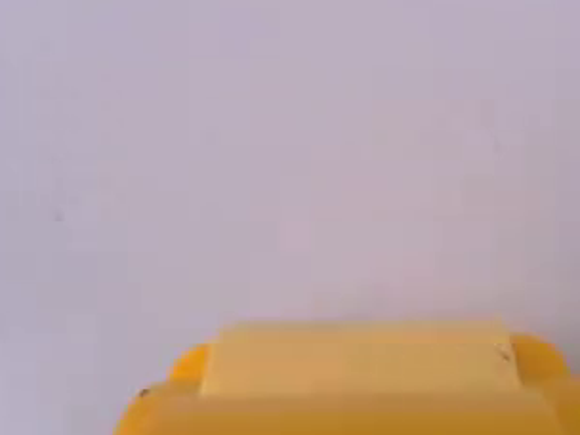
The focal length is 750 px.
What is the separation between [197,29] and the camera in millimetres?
137

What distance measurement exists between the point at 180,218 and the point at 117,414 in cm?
3.4

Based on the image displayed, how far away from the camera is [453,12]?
0.406 ft

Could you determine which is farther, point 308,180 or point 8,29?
point 8,29

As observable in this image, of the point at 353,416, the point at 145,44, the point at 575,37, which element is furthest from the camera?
the point at 145,44

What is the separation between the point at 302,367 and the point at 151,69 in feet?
0.258

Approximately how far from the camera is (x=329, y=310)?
0.116m

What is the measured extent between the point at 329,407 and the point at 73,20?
0.104m

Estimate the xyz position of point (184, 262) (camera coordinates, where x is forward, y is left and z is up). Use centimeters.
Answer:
(12.6, 1.7, -0.8)

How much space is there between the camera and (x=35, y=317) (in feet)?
0.430

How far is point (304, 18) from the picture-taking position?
132 mm

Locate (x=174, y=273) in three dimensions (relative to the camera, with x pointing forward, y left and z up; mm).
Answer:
(125, 19, -9)

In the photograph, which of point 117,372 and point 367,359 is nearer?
point 367,359

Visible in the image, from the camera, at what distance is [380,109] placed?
123 mm

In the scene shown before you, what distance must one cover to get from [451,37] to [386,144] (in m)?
0.021

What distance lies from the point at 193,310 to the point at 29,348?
0.030 m

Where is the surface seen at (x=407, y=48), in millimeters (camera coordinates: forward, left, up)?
(124, -19, 27)

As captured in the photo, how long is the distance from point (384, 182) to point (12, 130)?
7.0 cm

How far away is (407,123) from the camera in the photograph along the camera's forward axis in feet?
0.396

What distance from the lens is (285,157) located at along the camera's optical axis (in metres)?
0.125

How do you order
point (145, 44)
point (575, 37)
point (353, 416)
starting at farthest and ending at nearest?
point (145, 44)
point (575, 37)
point (353, 416)

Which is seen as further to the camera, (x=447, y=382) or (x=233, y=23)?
(x=233, y=23)

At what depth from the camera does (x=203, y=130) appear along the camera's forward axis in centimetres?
13.1
